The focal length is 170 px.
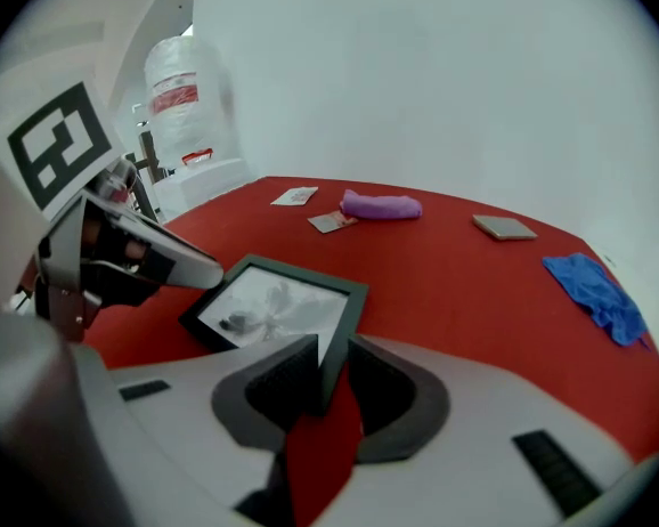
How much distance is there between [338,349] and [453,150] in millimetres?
520

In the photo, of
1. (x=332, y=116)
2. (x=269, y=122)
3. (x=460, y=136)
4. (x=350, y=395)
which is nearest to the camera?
(x=350, y=395)

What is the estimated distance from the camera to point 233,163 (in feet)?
1.681

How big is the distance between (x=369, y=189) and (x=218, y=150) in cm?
54.7

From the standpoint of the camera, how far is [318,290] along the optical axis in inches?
6.57

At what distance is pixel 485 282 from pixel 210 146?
77.9 cm

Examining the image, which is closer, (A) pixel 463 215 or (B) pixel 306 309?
(B) pixel 306 309

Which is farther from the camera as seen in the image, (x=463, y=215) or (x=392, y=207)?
(x=463, y=215)

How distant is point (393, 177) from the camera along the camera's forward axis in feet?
1.470

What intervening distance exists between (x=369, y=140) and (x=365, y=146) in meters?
0.021

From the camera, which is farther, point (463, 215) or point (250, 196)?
point (250, 196)

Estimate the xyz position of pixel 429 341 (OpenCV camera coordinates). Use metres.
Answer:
(0.085, 0.068, 0.131)

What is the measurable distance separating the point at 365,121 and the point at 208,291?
1.731ft

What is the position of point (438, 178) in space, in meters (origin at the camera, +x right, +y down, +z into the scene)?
(0.303, -0.230, 0.397)

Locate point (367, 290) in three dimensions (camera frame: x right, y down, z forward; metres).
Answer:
(0.036, 0.026, 0.161)

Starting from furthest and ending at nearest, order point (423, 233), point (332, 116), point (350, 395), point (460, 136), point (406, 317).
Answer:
point (332, 116)
point (460, 136)
point (423, 233)
point (406, 317)
point (350, 395)

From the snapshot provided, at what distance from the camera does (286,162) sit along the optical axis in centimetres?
55.2

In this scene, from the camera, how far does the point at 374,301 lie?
6.58 inches

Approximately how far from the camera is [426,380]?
59mm

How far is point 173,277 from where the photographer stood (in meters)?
0.103

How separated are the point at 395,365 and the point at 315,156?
1.931ft

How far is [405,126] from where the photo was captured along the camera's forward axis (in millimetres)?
351

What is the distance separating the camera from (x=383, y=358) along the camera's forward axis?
3.31 inches
